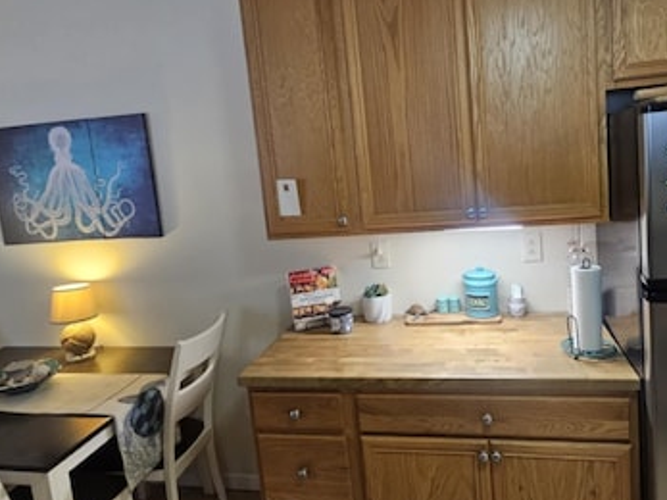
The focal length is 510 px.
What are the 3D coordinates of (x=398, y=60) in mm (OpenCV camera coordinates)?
(242, -682, 1794)

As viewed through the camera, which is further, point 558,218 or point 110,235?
point 110,235

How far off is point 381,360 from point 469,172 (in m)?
0.74

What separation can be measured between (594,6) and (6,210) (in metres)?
2.87

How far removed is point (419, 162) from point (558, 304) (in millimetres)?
878

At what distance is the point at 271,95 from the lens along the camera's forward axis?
1.95 m

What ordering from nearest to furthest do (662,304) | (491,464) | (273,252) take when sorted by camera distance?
(662,304) → (491,464) → (273,252)

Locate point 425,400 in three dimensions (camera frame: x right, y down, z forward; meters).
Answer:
(0.31, 0.49, 1.69)

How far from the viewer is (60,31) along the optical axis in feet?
8.33

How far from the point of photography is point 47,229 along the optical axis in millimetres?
2778

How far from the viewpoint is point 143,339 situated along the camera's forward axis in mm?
2759

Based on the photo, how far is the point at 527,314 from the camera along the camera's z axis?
211 centimetres

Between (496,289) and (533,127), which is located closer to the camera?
(533,127)

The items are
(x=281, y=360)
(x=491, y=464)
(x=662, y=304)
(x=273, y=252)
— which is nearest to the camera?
(x=662, y=304)

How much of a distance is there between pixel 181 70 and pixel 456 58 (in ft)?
4.29

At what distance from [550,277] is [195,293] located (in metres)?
1.67

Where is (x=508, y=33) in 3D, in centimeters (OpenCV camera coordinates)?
(60, -74, 166)

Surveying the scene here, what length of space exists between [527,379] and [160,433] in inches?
57.5

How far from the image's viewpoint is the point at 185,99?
7.93 feet

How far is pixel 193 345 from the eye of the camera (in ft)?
6.76

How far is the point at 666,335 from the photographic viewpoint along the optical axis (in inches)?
52.9

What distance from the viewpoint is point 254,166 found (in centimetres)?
240

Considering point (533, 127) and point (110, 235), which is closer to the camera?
point (533, 127)
